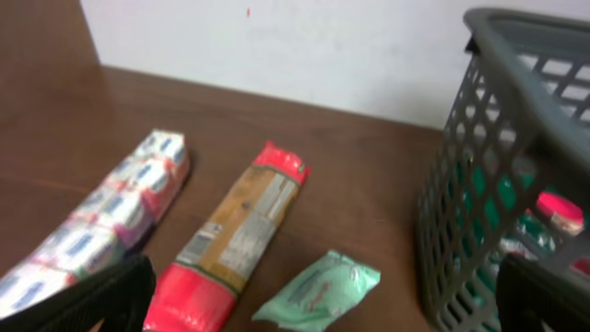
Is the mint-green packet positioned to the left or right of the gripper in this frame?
right

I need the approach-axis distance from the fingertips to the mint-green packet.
about 15.3 cm

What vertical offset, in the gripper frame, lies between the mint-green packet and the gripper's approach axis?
down by 17.9 cm

